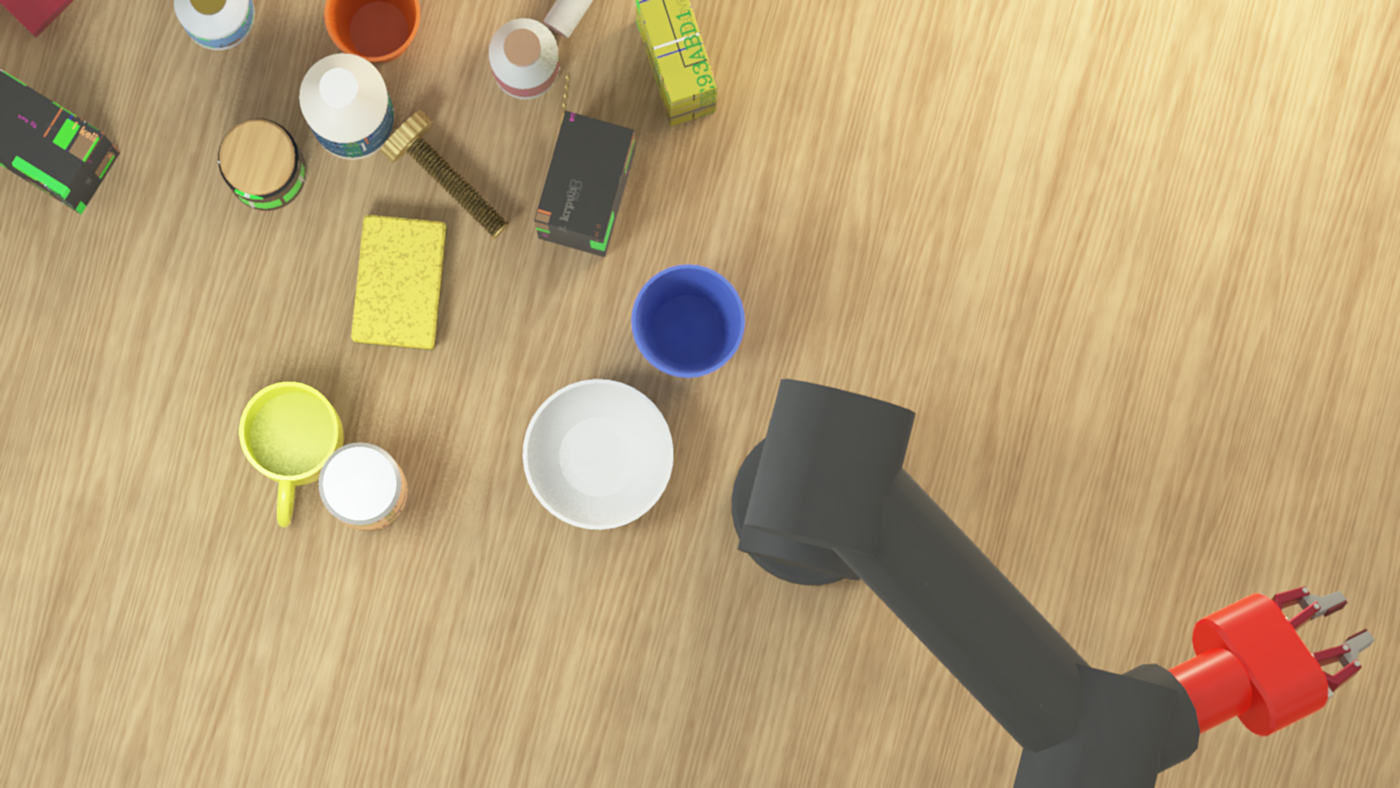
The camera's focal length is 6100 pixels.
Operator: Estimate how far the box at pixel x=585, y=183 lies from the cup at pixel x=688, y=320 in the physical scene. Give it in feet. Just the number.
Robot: 0.7
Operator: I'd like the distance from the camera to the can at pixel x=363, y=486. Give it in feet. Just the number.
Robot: 16.0
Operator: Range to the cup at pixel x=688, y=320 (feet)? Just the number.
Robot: 16.4
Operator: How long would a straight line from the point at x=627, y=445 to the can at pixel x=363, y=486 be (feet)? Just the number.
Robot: 0.8
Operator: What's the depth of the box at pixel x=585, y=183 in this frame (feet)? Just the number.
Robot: 15.9
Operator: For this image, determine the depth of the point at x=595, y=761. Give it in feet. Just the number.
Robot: 16.4
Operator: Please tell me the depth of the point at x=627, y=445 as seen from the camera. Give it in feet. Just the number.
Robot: 16.4
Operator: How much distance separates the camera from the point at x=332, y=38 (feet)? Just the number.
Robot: 16.1
